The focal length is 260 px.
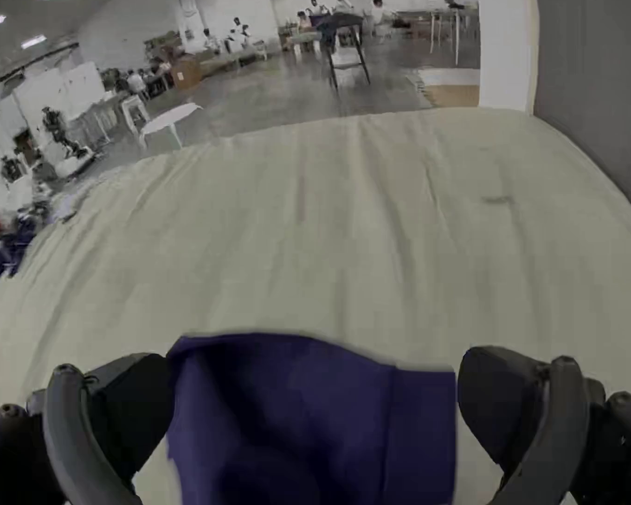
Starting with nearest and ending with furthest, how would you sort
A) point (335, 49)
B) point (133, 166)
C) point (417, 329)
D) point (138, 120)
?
point (417, 329), point (133, 166), point (335, 49), point (138, 120)

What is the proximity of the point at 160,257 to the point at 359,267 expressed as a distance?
262 millimetres

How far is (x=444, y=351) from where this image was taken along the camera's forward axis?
184 mm

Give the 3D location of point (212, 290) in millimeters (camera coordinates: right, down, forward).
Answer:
(-109, 42, 268)

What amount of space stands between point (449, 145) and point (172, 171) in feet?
1.821

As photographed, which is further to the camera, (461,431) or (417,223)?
(417,223)

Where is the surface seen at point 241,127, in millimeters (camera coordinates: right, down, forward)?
(-639, -1055, 2030)

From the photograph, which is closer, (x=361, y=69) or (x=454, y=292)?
(x=454, y=292)

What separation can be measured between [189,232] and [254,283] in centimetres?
15.0

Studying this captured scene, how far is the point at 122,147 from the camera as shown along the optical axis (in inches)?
109.65

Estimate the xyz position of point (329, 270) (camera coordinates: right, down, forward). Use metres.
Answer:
(0.013, 0.018, 0.259)

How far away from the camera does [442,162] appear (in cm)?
34.2

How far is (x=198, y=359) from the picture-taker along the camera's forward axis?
0.204m

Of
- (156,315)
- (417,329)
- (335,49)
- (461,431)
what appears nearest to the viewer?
(461,431)

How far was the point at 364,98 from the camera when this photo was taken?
1.952 m

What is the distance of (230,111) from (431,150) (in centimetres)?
277.0

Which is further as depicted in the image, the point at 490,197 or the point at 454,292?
the point at 490,197

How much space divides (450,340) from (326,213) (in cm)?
19.8

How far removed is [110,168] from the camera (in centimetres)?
230.0

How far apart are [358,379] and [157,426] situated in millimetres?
148

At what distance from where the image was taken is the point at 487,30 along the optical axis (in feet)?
1.843

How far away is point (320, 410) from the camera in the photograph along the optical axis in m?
0.175

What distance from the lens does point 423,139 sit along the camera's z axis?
396 millimetres
